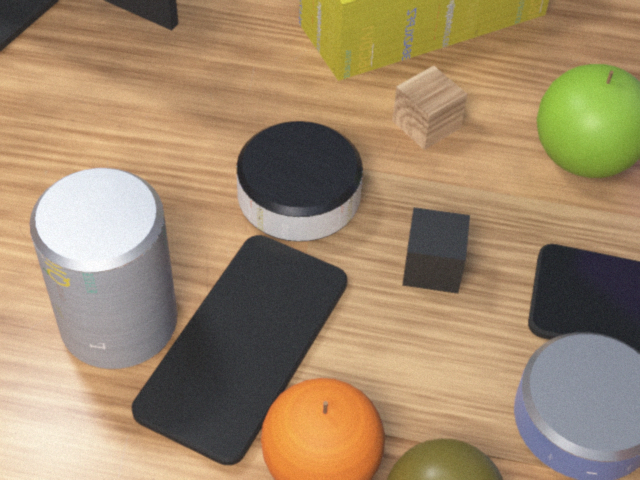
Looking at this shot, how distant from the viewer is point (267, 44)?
2.799ft

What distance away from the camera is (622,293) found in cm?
70.5

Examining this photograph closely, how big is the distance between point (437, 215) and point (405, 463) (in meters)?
0.185

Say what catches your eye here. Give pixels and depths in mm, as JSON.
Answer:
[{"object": "can", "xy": [106, 266], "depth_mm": 587}]

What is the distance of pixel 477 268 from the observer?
0.724m

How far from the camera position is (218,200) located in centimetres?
75.6

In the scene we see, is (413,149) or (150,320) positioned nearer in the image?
(150,320)

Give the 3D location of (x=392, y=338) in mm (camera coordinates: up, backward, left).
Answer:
(-62, -689, -46)

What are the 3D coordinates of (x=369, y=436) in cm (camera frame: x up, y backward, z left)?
(-10.6, -58.7, -2.7)

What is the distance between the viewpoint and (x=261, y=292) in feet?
2.288

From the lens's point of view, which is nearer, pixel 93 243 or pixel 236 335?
pixel 93 243

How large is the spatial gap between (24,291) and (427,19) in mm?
357

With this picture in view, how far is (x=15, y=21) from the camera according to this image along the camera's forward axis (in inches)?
33.30

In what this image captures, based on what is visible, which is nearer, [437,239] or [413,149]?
[437,239]

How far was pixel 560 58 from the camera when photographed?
853 millimetres

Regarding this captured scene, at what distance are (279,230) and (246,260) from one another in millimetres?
30

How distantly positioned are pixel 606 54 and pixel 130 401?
46.2 centimetres

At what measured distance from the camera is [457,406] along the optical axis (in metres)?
0.661
